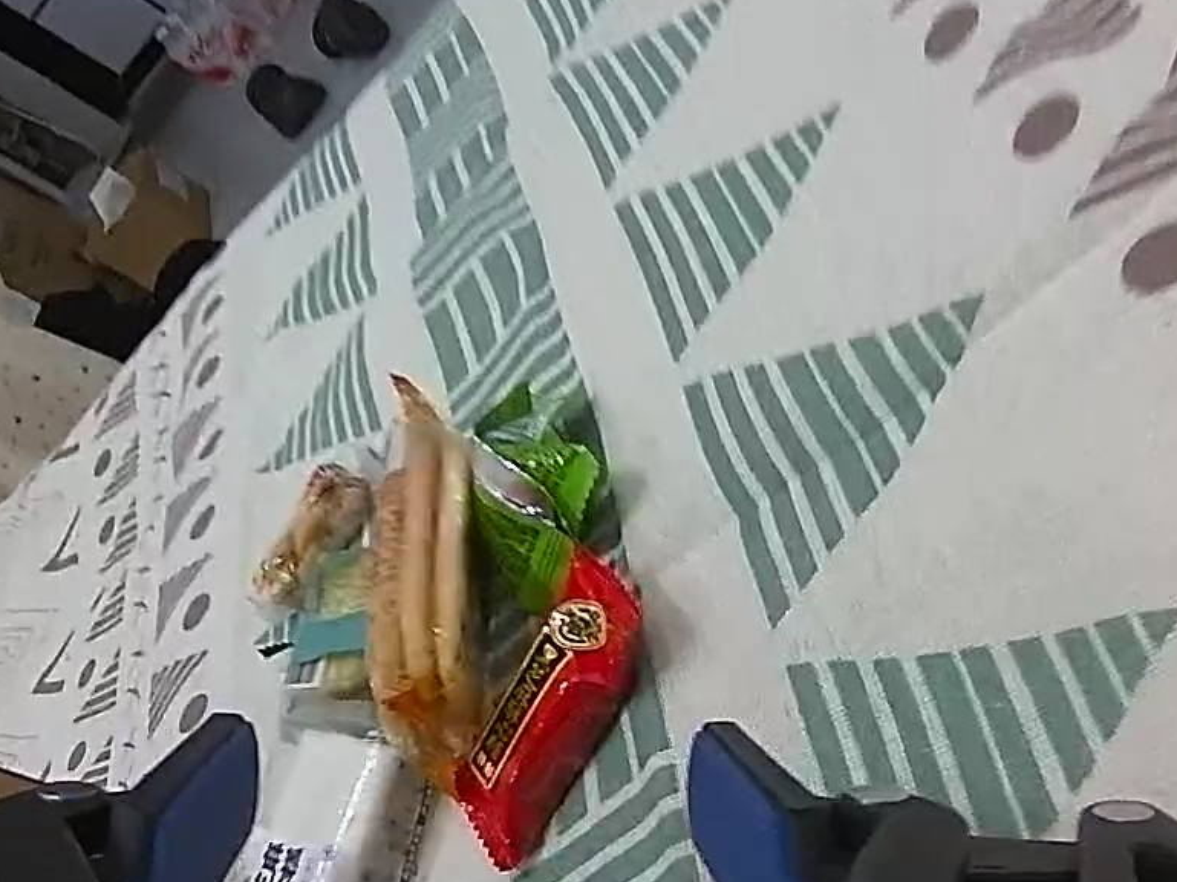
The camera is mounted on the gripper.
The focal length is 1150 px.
How far does the red candy wrapper lie from the point of view of this shot?
~24 cm
